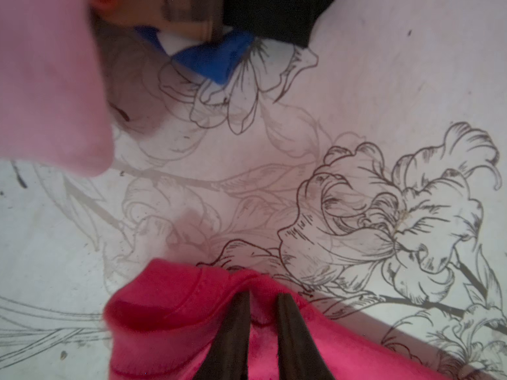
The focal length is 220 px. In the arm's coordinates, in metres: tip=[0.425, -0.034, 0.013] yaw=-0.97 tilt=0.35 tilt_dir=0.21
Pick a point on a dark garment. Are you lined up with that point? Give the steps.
Dark garment: pixel (277, 13)
Where the gripper would land: (266, 304)
Offset right in the image ~ 0.003 m
Offset up in the image ~ 0.101 m
Image right, in the arm's axes = (cos(yaw), sin(yaw)) = (cos(-0.97), sin(-0.97)) = (0.565, -0.825)
Image up, in the arm's axes = (-sin(yaw), cos(yaw)) = (0.825, 0.565)
Move = offset right * image right + offset up * image up = 0.003 * (0.565, -0.825) + 0.101 * (0.825, 0.565) = (0.085, 0.055) m
New position = tip + move = (0.425, -0.034) + (0.085, 0.055) = (0.510, 0.021) m
Length of the move = sqrt(0.085**2 + 0.055**2) = 0.101 m
Lined up (within 0.02 m)? 0.101 >= 0.02, so no
